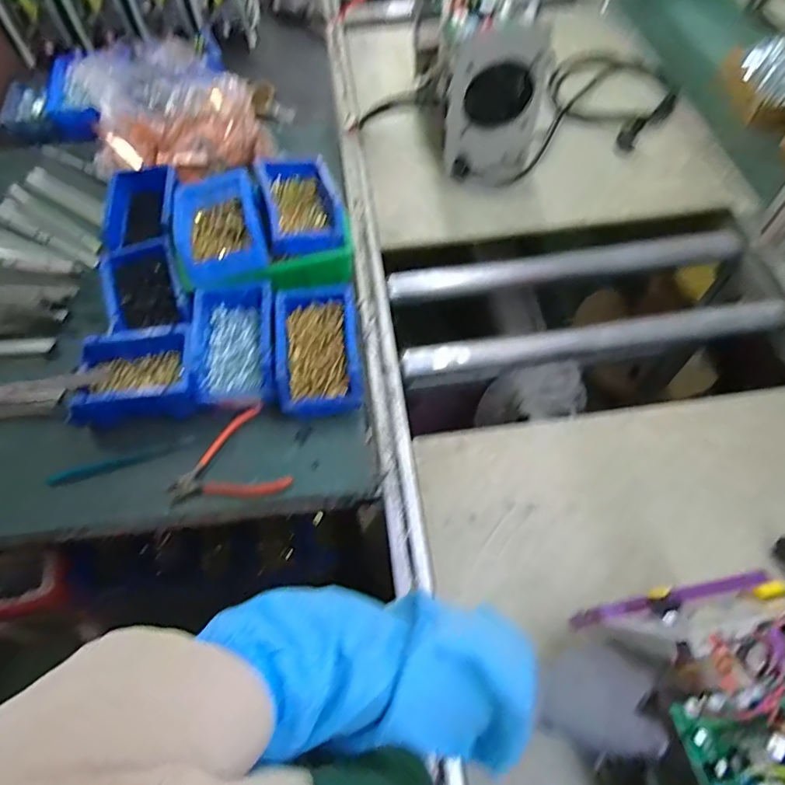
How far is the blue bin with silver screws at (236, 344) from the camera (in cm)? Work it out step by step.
Edges: (230, 287), (231, 405)
Physical size parallel to the image plane ≈ 15.8 cm
Size in pixels = √((231 - 230)² + (405 - 287)²) = 118 px
Focal length ≈ 510 px
Depth = focal length · physical size / size in pixels = 510 · 15.8 / 118 = 68.3 cm
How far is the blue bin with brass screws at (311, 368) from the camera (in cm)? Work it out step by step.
Edges: (318, 287), (318, 417)
Physical size parallel to the image plane ≈ 17.1 cm
Size in pixels = 417 - 287 = 130 px
Depth = focal length · physical size / size in pixels = 510 · 17.1 / 130 = 67.1 cm
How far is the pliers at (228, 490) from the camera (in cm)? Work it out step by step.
Edges: (259, 405), (172, 504)
Physical size parallel to the image plane ≈ 16.5 cm
Size in pixels = √((259 - 172)² + (504 - 405)²) = 132 px
Depth = focal length · physical size / size in pixels = 510 · 16.5 / 132 = 63.8 cm
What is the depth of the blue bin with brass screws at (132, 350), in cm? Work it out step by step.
Edges: (68, 402), (196, 402)
Physical size parallel to the image plane ≈ 16.8 cm
Size in pixels = 196 - 68 = 128 px
Depth = focal length · physical size / size in pixels = 510 · 16.8 / 128 = 66.9 cm
